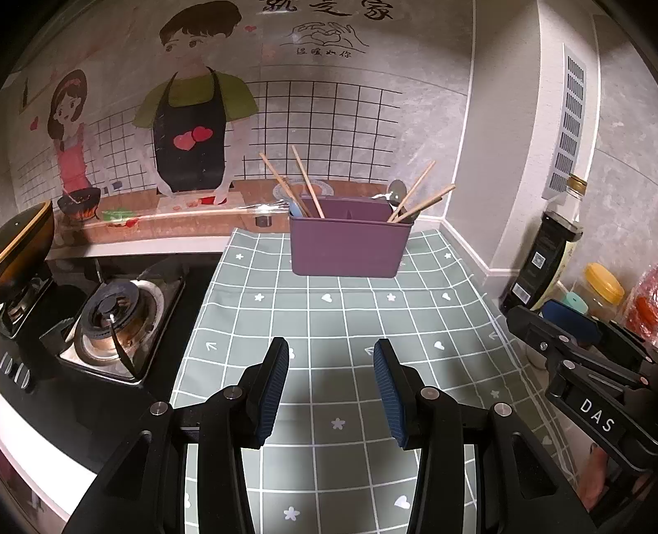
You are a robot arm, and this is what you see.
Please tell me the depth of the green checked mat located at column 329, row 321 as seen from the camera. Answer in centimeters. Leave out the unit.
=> 33.5
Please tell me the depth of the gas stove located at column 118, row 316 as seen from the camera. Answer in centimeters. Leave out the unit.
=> 25.4
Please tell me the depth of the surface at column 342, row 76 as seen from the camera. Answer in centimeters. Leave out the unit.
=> 35.3
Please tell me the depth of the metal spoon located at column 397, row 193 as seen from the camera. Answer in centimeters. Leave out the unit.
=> 41.2
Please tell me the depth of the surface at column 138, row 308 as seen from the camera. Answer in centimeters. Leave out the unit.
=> 27.6
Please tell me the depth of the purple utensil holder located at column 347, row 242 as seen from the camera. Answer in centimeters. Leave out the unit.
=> 37.8
